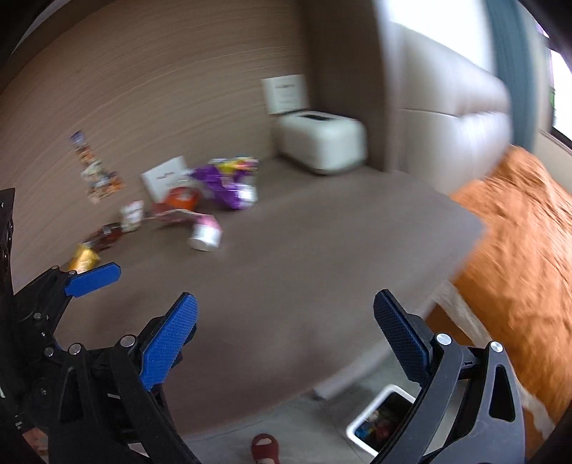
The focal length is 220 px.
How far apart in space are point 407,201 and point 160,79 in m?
0.485

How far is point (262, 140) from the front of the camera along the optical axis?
1.513 feet

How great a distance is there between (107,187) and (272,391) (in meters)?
0.471

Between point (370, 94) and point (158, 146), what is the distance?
409 millimetres

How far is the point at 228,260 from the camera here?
10.78 inches

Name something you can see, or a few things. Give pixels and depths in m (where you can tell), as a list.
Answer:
- white trash bin [379,425]
- purple wrapper [229,182]: 0.319 m
- red slipper [265,446]
- bottle [206,234]: 0.278 m
- orange bed [518,250]

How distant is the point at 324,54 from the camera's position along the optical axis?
331mm

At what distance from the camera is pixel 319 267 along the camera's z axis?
24.2cm

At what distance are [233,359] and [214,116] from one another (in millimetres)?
421

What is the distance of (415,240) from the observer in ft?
0.798

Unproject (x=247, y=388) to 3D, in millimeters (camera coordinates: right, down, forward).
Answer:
(-32, 132, 153)

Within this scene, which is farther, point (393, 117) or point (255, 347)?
point (393, 117)

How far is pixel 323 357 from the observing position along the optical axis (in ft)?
0.544

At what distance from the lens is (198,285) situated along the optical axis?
0.249 m

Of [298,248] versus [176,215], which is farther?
[176,215]

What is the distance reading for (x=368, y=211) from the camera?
0.299 metres

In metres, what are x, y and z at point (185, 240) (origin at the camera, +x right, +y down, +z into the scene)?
(-0.156, 0.009, 0.320)

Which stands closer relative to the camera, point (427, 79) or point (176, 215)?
point (176, 215)
